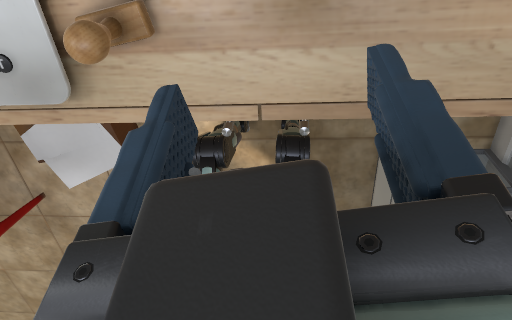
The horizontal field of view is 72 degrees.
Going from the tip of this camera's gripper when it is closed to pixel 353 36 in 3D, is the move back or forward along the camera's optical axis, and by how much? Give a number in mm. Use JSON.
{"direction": "forward", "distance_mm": 150}

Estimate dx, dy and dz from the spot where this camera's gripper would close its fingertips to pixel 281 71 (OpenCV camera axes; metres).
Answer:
(0.016, -0.053, 0.173)

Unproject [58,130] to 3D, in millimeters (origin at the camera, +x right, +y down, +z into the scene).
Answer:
(-660, -99, 1180)

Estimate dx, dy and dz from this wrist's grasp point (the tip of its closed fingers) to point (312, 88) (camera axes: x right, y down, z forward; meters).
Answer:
(0.046, -0.039, 0.180)

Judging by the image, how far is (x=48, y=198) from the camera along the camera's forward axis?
1.58m

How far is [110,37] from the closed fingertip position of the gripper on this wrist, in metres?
0.19

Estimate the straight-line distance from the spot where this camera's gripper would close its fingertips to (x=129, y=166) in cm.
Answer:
7.0

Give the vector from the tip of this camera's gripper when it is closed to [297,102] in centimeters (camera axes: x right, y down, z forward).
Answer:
(3.3, -2.7, 18.9)

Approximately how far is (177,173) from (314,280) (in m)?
0.10

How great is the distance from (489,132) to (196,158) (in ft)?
3.33

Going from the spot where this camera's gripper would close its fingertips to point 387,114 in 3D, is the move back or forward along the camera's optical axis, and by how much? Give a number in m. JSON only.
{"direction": "back", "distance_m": 0.046}

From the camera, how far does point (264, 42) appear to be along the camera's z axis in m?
0.32

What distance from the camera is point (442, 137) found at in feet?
0.31

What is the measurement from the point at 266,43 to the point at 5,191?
171.0cm

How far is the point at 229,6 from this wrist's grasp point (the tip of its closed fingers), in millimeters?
180

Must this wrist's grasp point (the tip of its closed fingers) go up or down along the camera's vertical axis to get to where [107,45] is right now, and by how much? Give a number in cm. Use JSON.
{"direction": "up", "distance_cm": 5.7}

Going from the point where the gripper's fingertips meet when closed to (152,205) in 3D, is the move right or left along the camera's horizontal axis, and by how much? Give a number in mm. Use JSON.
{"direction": "left", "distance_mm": 25}

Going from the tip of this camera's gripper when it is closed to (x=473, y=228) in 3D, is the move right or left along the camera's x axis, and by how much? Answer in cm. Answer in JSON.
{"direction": "right", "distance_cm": 3.2}

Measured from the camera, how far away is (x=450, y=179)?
8.3cm

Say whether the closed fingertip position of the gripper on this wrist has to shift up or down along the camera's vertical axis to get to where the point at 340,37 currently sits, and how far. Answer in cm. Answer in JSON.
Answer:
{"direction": "up", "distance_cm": 7.7}
